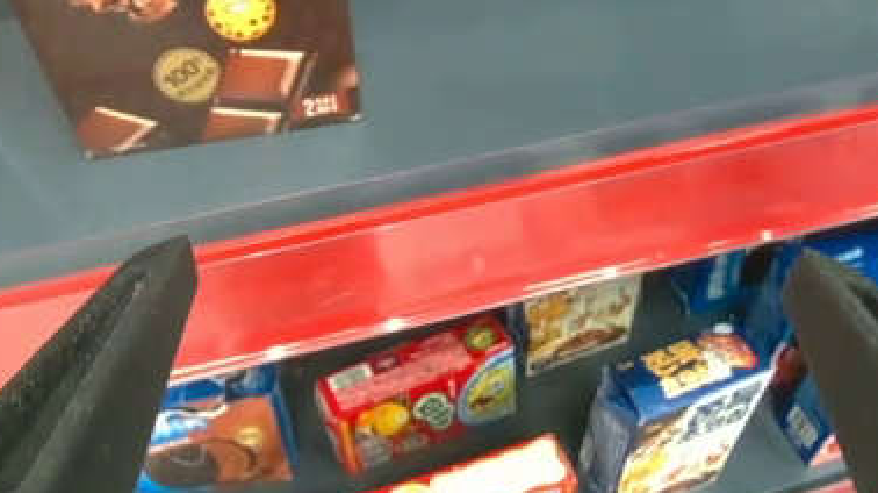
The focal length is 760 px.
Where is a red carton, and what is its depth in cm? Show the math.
Position in the image: (433, 387)
Edge pixels: (329, 427), (511, 358)
Size in the image = √((511 - 329)² + (427 - 358)²) = 195 px
True size ≈ 15.6 cm
Distance from the camera = focal length × true size / size in the image = 760 × 15.6 / 195 = 60.8 cm
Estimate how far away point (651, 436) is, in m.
0.514
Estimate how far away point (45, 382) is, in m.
0.089
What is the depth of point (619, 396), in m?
0.509
